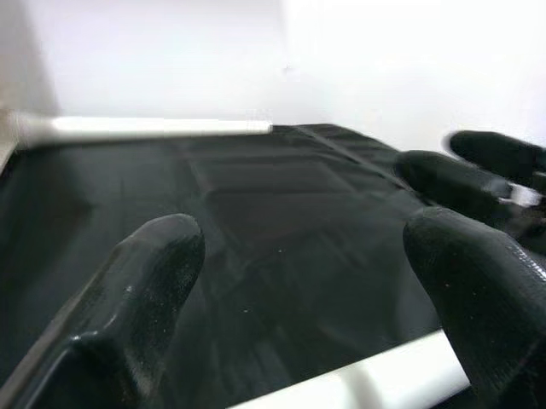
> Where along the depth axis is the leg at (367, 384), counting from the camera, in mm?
About 182mm
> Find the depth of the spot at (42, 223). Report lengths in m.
About 0.30m
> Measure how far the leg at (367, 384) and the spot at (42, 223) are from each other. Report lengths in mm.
About 289mm
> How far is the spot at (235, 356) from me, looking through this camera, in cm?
About 19cm
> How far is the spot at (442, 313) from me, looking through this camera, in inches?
About 3in
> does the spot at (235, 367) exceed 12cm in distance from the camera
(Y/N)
Y
